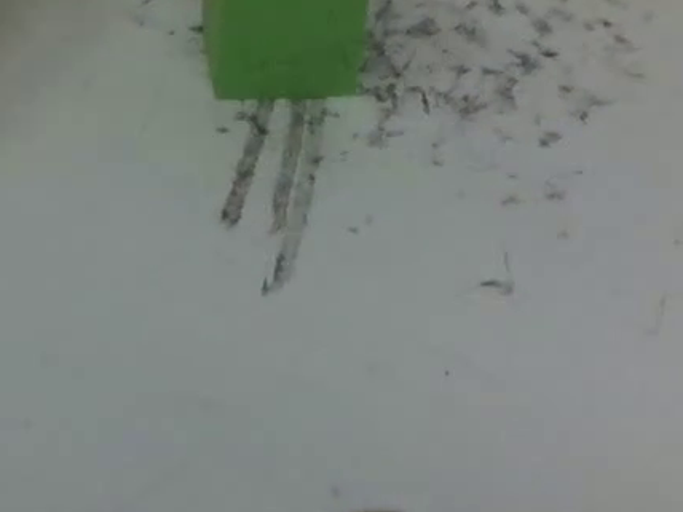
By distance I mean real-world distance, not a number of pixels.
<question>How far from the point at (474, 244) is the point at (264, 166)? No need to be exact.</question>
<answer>5 cm</answer>
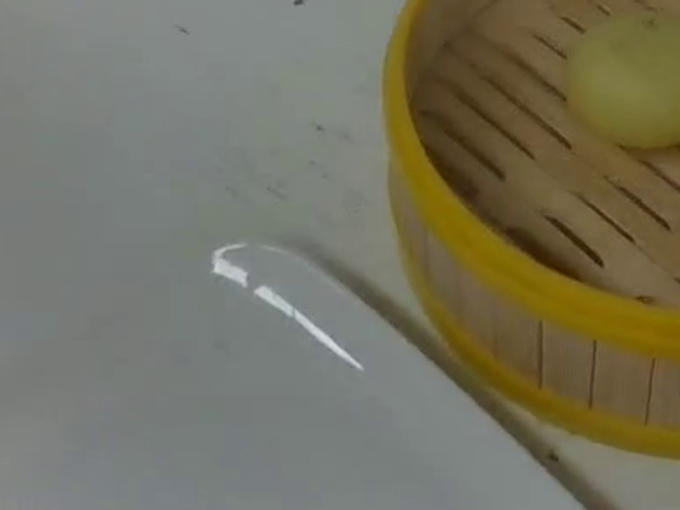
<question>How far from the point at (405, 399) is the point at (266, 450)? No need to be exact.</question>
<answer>5 cm</answer>
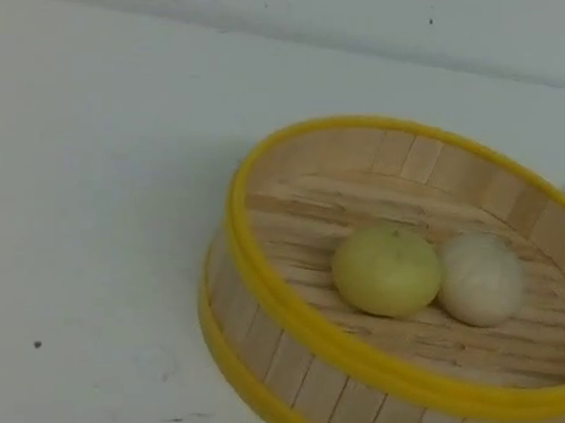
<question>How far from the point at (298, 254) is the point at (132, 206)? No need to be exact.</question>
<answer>10 cm</answer>
